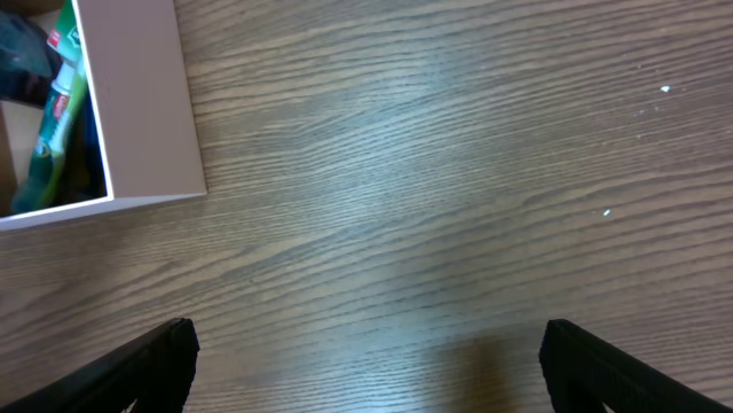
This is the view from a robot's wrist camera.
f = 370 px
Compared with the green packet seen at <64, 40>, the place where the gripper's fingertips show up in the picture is lower.
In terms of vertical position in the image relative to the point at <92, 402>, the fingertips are further up.
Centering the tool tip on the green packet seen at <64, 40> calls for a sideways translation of 23.8 cm left.
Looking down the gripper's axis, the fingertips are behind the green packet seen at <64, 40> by 24.5 cm.
